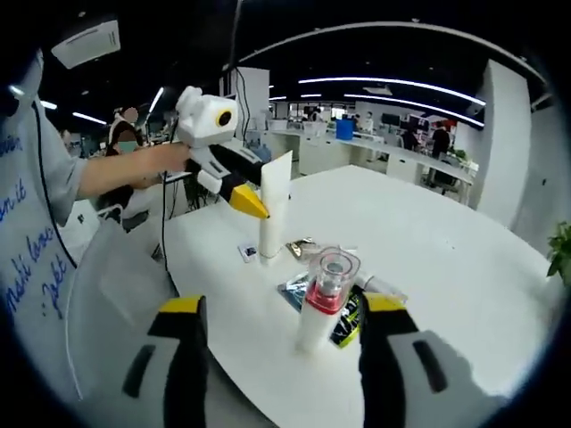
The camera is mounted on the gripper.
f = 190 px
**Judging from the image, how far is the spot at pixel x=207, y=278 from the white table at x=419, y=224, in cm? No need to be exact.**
64 centimetres.

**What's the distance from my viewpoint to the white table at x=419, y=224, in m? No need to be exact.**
0.51 metres.

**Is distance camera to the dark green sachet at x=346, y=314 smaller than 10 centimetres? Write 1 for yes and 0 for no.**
0

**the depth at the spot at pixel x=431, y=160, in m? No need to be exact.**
2.10 metres.

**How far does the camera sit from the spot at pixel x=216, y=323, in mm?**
244 millimetres.

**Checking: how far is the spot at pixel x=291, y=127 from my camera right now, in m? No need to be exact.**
3.67 metres.

